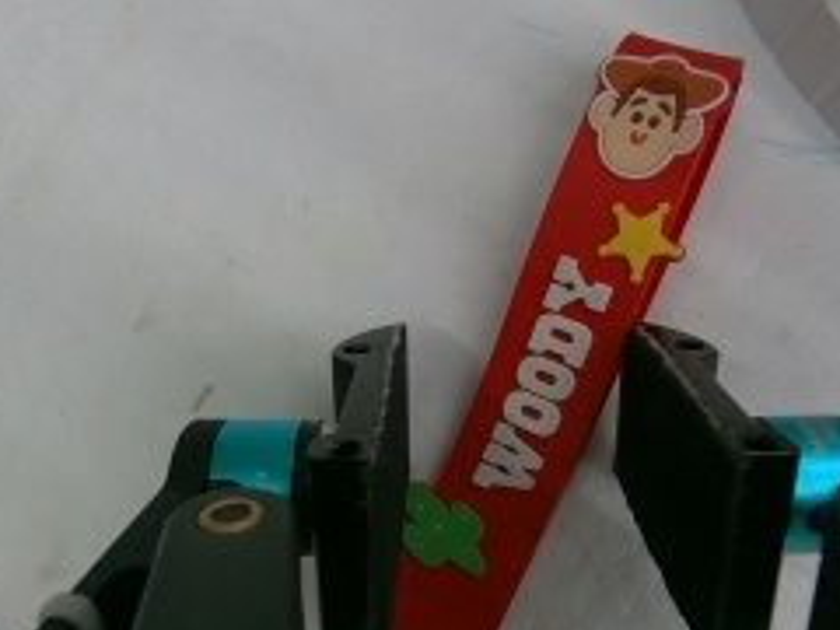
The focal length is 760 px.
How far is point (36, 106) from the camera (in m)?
0.12
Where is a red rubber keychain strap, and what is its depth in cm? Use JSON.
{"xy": [603, 246], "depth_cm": 10.2}
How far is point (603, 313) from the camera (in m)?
0.09
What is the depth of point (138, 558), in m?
0.07
